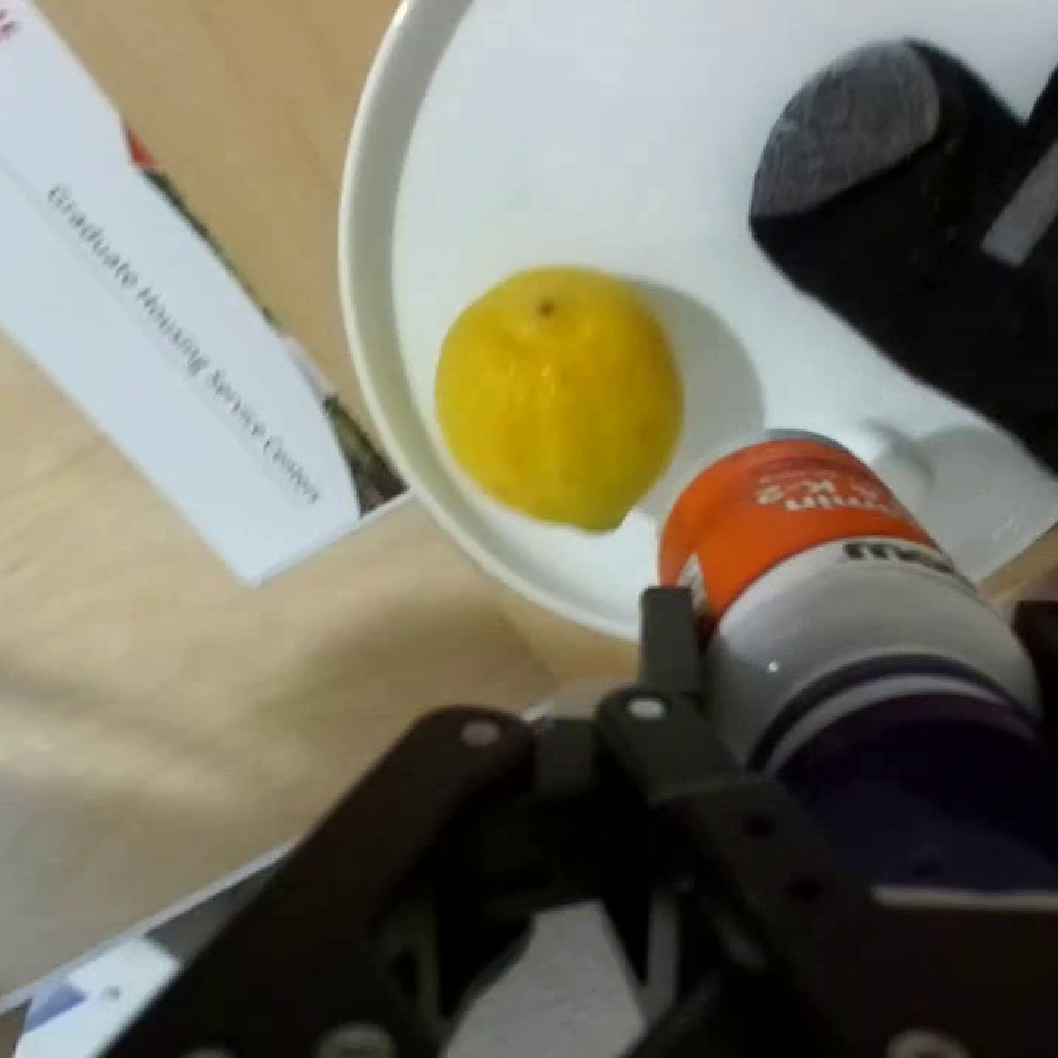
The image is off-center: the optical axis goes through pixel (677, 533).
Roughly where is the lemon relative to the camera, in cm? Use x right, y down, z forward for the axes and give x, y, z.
(-2.9, -4.1, 26.8)
